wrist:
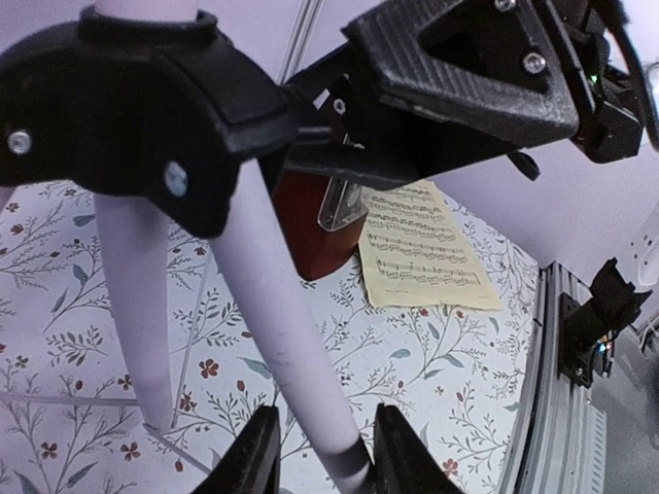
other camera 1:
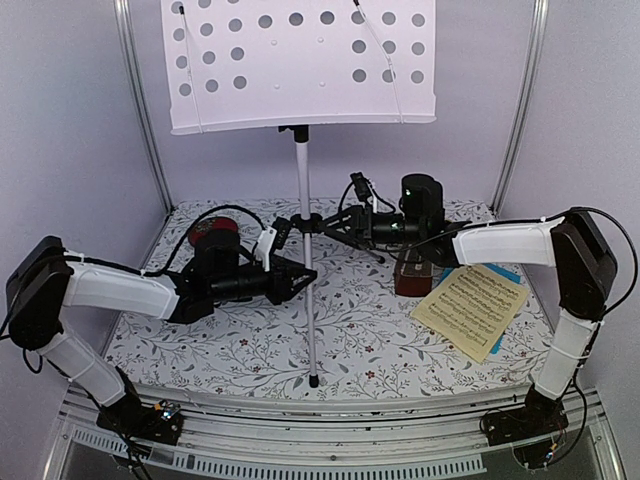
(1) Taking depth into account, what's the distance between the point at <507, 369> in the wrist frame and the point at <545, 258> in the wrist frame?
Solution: Roughly 38.6 cm
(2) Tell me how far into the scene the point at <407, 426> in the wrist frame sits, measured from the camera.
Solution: Roughly 7.8 cm
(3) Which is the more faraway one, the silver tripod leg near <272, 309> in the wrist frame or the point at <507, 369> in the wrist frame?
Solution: The point at <507, 369> in the wrist frame
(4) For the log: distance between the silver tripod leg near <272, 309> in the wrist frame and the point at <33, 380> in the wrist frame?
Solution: Roughly 26.3 cm
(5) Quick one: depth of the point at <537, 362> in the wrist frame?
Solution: Roughly 39.1 cm
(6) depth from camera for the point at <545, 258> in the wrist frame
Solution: Roughly 64.1 cm
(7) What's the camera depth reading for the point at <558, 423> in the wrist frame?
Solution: Roughly 32.2 cm
